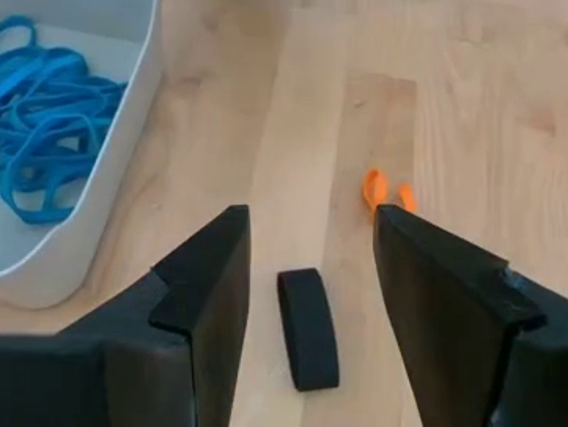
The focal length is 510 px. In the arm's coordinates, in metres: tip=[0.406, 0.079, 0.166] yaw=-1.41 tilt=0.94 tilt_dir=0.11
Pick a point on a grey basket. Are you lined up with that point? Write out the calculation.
Grey basket: at (99, 33)
Going straight down, the gripper lands at: (267, 378)
Gap right in the image ≈ -0.113 m
Gap up in the image ≈ 0.209 m
Image right, in the arm's axes = (cos(yaw), sin(yaw)) = (cos(-1.41), sin(-1.41)) = (0.160, -0.987)
Image up, in the arm's axes = (-sin(yaw), cos(yaw)) = (0.987, 0.160)
Move = gap right * image right + gap up * image up = -0.113 * (0.160, -0.987) + 0.209 * (0.987, 0.160) = (0.188, 0.145) m
Target = tip + move = (0.406, 0.079) + (0.188, 0.145) = (0.594, 0.224) m
Distance to move = sqrt(0.188^2 + 0.145^2) = 0.237 m
Lined up (within 0.02 m)? 0.237 >= 0.02, so no
